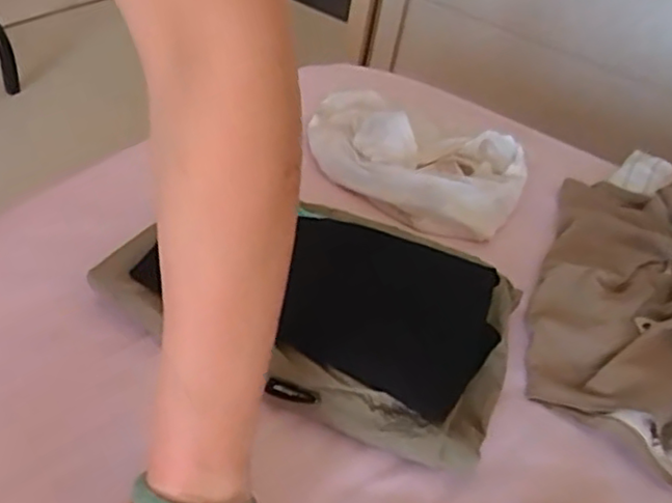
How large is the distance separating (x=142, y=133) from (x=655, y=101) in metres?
1.069

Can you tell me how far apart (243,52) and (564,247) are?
0.464 meters

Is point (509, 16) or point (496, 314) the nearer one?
point (496, 314)

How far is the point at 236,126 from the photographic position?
0.953 feet

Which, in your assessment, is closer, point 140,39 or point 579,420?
point 140,39

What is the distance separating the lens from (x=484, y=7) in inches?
49.03

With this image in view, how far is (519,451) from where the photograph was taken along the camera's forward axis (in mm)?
484

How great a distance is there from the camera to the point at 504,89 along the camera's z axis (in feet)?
4.213

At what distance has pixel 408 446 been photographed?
454 millimetres

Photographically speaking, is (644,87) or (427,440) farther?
(644,87)

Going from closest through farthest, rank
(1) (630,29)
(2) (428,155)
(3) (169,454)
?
1. (3) (169,454)
2. (2) (428,155)
3. (1) (630,29)

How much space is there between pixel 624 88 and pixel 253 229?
42.79 inches

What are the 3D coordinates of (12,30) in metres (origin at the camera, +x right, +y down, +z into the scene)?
(-0.756, -0.517, 1.588)

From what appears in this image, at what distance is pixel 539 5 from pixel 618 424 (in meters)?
0.901

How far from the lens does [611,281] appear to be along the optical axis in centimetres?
59.9

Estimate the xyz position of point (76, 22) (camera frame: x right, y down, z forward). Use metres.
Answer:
(-0.609, -0.537, 1.600)

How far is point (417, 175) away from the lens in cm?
66.1

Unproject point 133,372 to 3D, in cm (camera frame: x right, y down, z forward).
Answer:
(-14.0, 8.3, 47.5)

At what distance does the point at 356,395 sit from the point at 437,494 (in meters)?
0.078

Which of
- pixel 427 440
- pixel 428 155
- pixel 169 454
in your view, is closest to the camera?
pixel 169 454

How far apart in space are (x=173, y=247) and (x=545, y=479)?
29.5 cm

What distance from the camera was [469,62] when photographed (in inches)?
50.28

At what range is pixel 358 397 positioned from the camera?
461 mm
